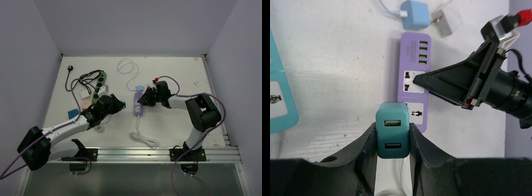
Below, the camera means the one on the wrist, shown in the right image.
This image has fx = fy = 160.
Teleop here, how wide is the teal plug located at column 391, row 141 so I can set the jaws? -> I'd estimate 2.5 cm.
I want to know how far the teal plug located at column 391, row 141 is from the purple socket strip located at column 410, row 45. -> That's roughly 17.5 cm.
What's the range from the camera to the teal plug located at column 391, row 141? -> Roughly 12.0 cm.
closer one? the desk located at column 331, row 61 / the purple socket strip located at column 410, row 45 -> Looks like the desk.
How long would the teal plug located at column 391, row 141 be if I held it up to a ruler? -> Estimated 4.5 cm.
